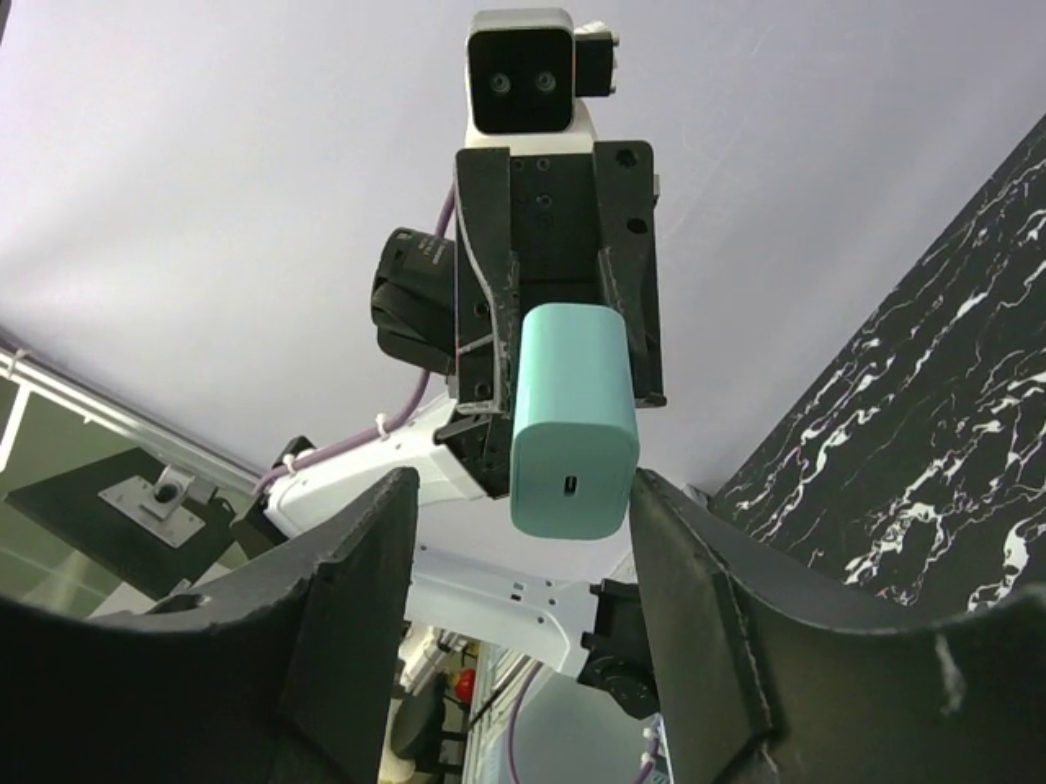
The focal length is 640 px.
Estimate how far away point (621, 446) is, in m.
0.134
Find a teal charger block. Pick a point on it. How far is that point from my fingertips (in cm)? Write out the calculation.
Where the fingertips would meet: at (521, 482), depth ≈ 14.9 cm
Teal charger block: at (576, 432), depth ≈ 13.1 cm
Forward = object depth - fingertip depth = 13.1 - 14.9 = -1.8 cm
Right of the fingertips ≈ 1.1 cm
Down from the fingertips ≈ -1.3 cm
Straight-line distance = √(forward² + right² + down²) = √((-1.8)² + 1.1² + (-1.3)²) = 2.5 cm
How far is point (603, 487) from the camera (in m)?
0.143
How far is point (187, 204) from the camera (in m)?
0.700
